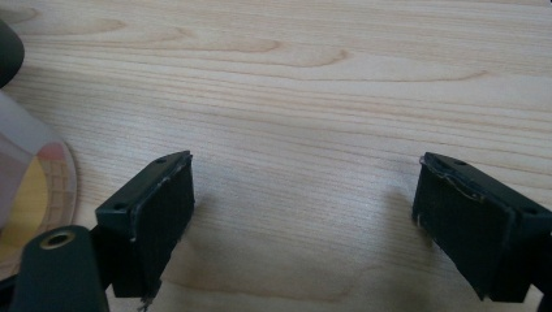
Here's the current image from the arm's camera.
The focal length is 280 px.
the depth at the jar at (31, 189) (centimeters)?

~8.1cm

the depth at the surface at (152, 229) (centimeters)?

~6.5cm

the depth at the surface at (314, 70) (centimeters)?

~13.3cm

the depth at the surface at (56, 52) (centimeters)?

~14.0cm

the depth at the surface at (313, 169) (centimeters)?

~11.0cm

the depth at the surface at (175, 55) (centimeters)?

~13.9cm

